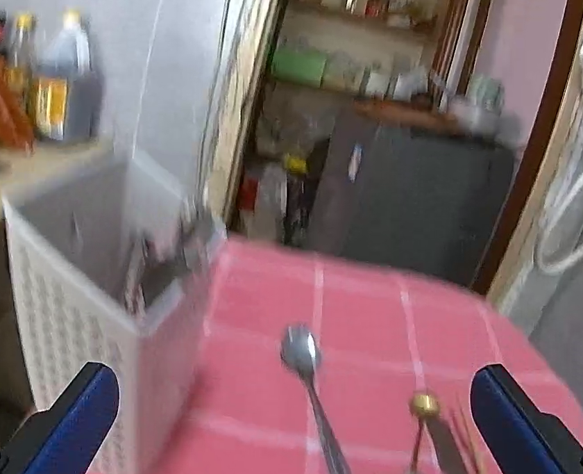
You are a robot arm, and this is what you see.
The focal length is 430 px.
Prompt: checking depth order, the spot at pixel 534,65 or the spot at pixel 556,142 nearer the camera? Format: JSON
Response: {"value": "spot at pixel 556,142"}

Prompt: Locate an open doorway and estimate the distance from the camera (centimetres). Format: JSON
Response: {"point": [413, 74], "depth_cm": 185.9}

Prompt: how much further back is the spot at pixel 356,151 compared to the spot at pixel 404,369
Report lengths in centimetres. Format: JSON
Response: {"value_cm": 90.3}

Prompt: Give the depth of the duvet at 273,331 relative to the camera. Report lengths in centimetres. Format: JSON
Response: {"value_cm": null}

